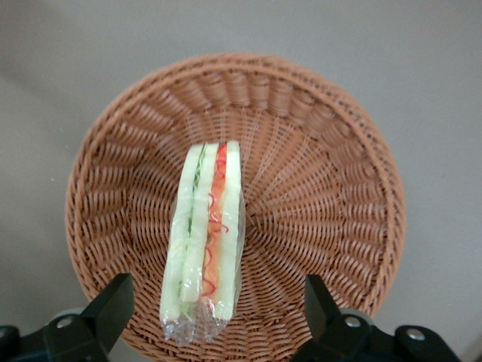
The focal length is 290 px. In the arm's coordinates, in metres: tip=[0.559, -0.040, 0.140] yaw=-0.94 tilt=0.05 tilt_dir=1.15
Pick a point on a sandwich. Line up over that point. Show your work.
Sandwich: at (205, 234)
Where the gripper would land: (226, 256)
Offset right in the image ≈ -0.015 m
Offset up in the image ≈ 0.013 m
Image right, in the arm's axes = (cos(yaw), sin(yaw)) = (cos(-0.94), sin(-0.94)) = (0.590, -0.808)
Image up, in the arm's axes = (-sin(yaw), cos(yaw)) = (0.808, 0.590)
Move = offset right * image right + offset up * image up = -0.015 * (0.590, -0.808) + 0.013 * (0.808, 0.590) = (0.002, 0.020) m
New position = tip + move = (0.559, -0.040) + (0.002, 0.020) = (0.561, -0.020) m
Distance to move = sqrt(0.002^2 + 0.020^2) = 0.02010 m
Lined up before moving (within 0.02 m)? 0.02010 >= 0.02, so no
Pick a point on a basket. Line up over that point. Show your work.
Basket: at (330, 151)
Where the gripper would land: (226, 256)
Offset right in the image ≈ 0.094 m
Offset up in the image ≈ 0.069 m
Image right, in the arm's axes = (cos(yaw), sin(yaw)) = (cos(-0.94), sin(-0.94)) = (0.590, -0.808)
Image up, in the arm's axes = (-sin(yaw), cos(yaw)) = (0.808, 0.590)
Move = offset right * image right + offset up * image up = 0.094 * (0.590, -0.808) + 0.069 * (0.808, 0.590) = (0.111, -0.035) m
New position = tip + move = (0.559, -0.040) + (0.111, -0.035) = (0.670, -0.075) m
Distance to move = sqrt(0.111^2 + (-0.035)^2) = 0.116 m
Lined up before moving (within 0.02 m)? 0.116 >= 0.02, so no
